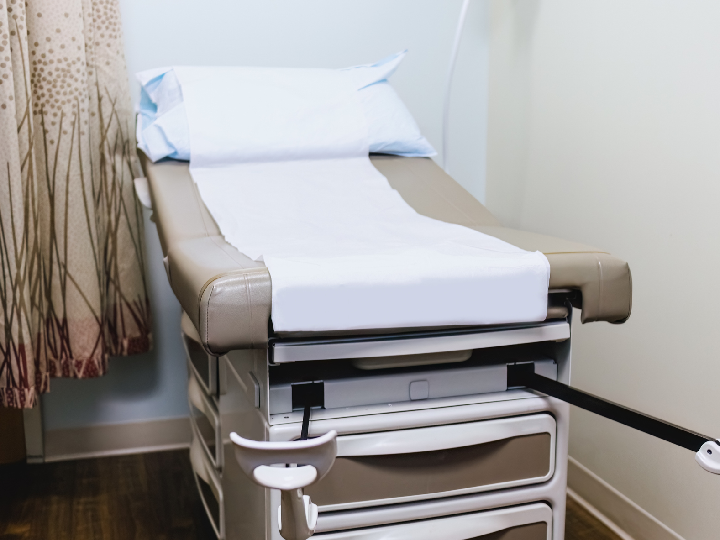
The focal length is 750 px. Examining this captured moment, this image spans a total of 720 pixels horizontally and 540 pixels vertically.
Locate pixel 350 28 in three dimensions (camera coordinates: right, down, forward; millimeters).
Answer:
(-24, -663, 2086)

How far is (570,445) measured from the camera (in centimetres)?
183

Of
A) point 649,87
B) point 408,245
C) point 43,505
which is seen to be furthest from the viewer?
point 43,505

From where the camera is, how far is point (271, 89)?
1.66m

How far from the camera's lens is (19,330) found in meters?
1.68

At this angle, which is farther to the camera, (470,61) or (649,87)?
(470,61)

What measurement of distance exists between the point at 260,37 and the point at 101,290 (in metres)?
0.78

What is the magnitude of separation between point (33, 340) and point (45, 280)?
0.47 ft

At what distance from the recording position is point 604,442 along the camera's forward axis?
168 centimetres

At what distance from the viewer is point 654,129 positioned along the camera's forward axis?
4.86ft

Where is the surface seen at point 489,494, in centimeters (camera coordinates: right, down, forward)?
(18, 32, 105)

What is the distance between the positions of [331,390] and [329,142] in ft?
2.47

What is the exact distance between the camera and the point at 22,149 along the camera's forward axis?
170 cm

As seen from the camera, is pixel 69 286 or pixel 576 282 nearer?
pixel 576 282

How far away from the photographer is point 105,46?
1826 mm

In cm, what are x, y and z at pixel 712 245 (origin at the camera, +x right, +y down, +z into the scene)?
(64, -4, 133)

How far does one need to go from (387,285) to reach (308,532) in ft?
1.00

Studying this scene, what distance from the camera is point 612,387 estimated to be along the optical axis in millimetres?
1658

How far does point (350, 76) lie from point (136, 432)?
1.14m

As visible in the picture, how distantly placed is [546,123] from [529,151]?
115mm

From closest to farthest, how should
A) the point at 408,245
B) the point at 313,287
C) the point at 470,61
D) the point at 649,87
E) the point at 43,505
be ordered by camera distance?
the point at 313,287, the point at 408,245, the point at 649,87, the point at 43,505, the point at 470,61

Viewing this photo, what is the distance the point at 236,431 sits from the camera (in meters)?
1.16

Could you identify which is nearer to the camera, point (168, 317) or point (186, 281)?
point (186, 281)
